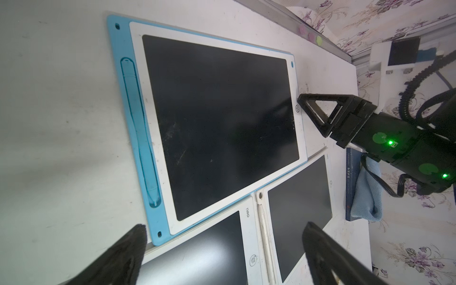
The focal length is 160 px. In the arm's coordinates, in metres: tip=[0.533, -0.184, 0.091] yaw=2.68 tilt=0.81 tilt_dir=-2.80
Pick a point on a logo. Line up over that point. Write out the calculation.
Logo: pixel (247, 212)
Spot straight below the gripper: (178, 199)
Gap right in the picture ≈ 0.096 m
Gap up in the picture ≈ -0.031 m
Picture right, in the arm's axes = (cos(yaw), sin(yaw)) = (cos(2.68), sin(2.68)) = (-0.895, 0.445)
Picture up, in the arm's axes = (-sin(yaw), cos(yaw)) = (-0.445, -0.895)
Move = gap right × picture right + gap up × picture up = 0.096 × (-0.895, 0.445) + (-0.031) × (-0.445, -0.895) = (-0.072, 0.070) m
Goal = tip + move = (0.533, -0.184) + (-0.072, 0.070) = (0.461, -0.114) m
Distance to move = √((-0.072)² + 0.070²) = 0.100 m
Lined up to begin with (within 0.02 m)? 0.100 ≥ 0.02, so no
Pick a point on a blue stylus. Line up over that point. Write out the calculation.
Blue stylus: pixel (140, 133)
Spot straight below the gripper: (178, 199)
Gap right in the picture ≈ -0.036 m
Gap up in the picture ≈ 0.060 m
Picture right, in the arm's axes = (cos(yaw), sin(yaw)) = (cos(2.68), sin(2.68)) = (-0.895, 0.445)
Picture up, in the arm's axes = (-sin(yaw), cos(yaw)) = (-0.445, -0.895)
Move = gap right × picture right + gap up × picture up = -0.036 × (-0.895, 0.445) + 0.060 × (-0.445, -0.895) = (0.006, -0.070) m
Goal = tip + move = (0.533, -0.184) + (0.006, -0.070) = (0.539, -0.254) m
Distance to move = √(0.006² + (-0.070)²) = 0.070 m
Lined up to begin with (within 0.02 m)? 0.070 ≥ 0.02, so no
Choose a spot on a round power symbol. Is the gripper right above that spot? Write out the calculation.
Round power symbol: pixel (297, 108)
Spot straight below the gripper: (178, 199)
Gap right in the picture ≈ 0.225 m
Gap up in the picture ≈ 0.121 m
Picture right, in the arm's axes = (cos(yaw), sin(yaw)) = (cos(2.68), sin(2.68)) = (-0.895, 0.445)
Picture up, in the arm's axes = (-sin(yaw), cos(yaw)) = (-0.445, -0.895)
Move = gap right × picture right + gap up × picture up = 0.225 × (-0.895, 0.445) + 0.121 × (-0.445, -0.895) = (-0.255, -0.008) m
Goal = tip + move = (0.533, -0.184) + (-0.255, -0.008) = (0.278, -0.192) m
Distance to move = √((-0.255)² + (-0.008)²) = 0.255 m
Lined up (within 0.02 m)? 0.255 ≥ 0.02, so no
